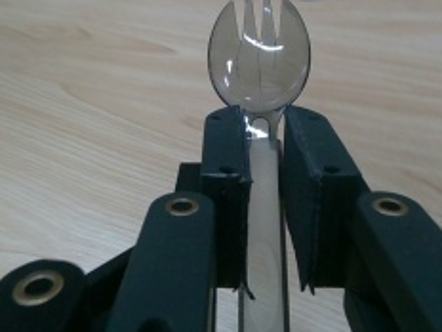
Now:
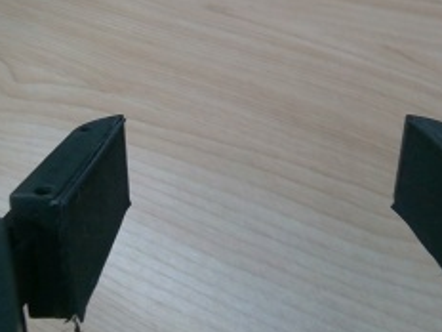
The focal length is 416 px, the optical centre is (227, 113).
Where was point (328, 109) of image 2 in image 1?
hidden
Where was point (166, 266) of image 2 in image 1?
out of view
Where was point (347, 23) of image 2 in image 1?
[356, 137]
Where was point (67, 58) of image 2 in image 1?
[17, 207]
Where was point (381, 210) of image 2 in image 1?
out of view
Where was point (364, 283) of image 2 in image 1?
out of view
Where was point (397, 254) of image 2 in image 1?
out of view
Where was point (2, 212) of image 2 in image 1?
out of view
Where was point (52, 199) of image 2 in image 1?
on the gripper
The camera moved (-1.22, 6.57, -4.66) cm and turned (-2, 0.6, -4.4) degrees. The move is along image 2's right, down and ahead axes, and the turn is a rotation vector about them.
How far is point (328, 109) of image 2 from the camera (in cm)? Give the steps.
Same point in image 1: hidden, so can't triangulate
Estimated depth ≈ 21.2 cm
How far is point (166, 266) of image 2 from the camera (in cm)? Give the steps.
Same point in image 1: out of view, so can't triangulate
Estimated depth ≈ 16.5 cm
